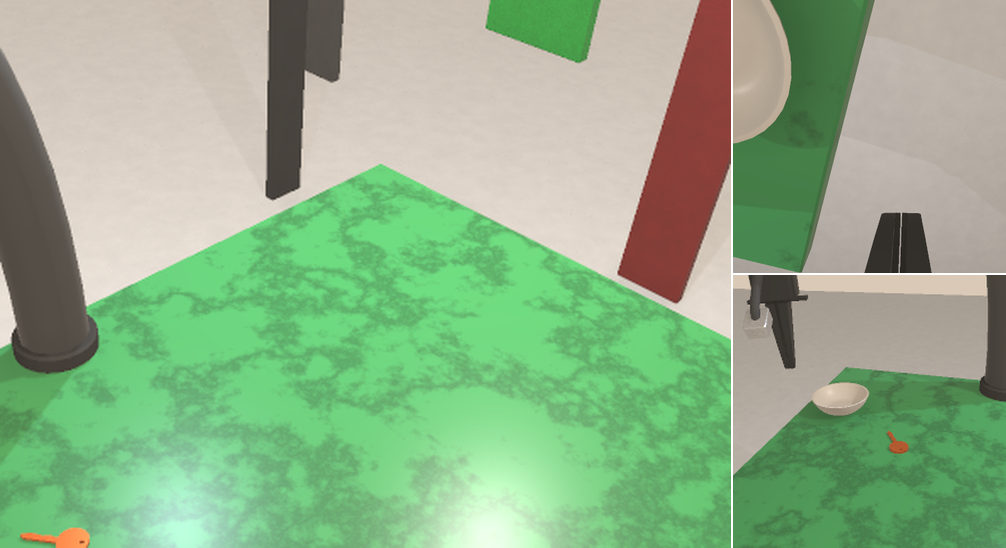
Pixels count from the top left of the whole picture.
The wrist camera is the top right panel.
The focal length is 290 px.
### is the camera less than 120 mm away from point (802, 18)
No

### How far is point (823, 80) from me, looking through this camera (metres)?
0.168 m

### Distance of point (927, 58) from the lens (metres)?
0.892 m

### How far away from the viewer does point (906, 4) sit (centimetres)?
82.8 cm

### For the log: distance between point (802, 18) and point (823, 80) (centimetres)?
3.3 cm

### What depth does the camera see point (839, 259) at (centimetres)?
143.3 cm

